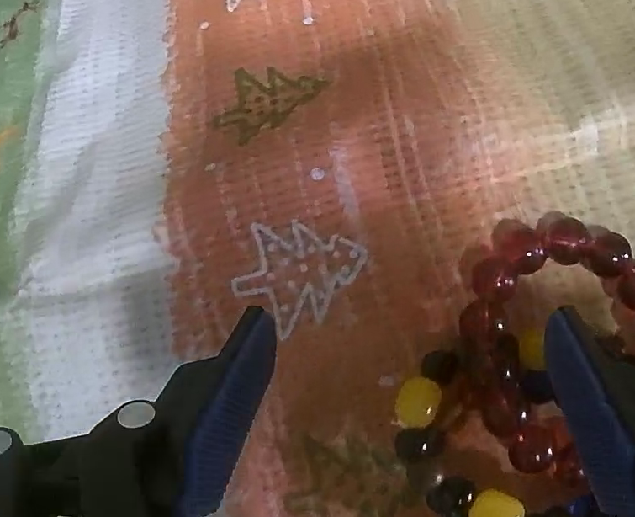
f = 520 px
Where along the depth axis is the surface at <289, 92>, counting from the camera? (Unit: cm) ~17.4 cm
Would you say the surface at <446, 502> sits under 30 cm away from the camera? Yes
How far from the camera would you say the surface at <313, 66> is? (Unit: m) ~0.175 m
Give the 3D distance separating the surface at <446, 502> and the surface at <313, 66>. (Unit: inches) ~5.8 in
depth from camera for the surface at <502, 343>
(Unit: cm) ~13.5 cm
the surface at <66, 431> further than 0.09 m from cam Yes
